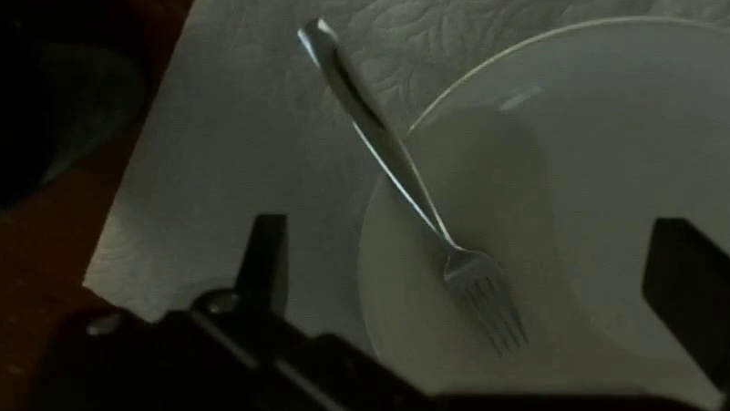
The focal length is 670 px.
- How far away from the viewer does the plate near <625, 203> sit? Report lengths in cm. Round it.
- That's 31 centimetres.
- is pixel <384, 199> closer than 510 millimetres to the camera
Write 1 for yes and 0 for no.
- 1
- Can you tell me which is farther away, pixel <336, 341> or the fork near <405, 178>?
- My answer is the fork near <405, 178>.
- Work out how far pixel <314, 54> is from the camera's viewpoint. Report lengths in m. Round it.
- The depth is 0.30 metres.
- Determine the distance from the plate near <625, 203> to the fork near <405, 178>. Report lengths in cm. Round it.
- About 10 centimetres.
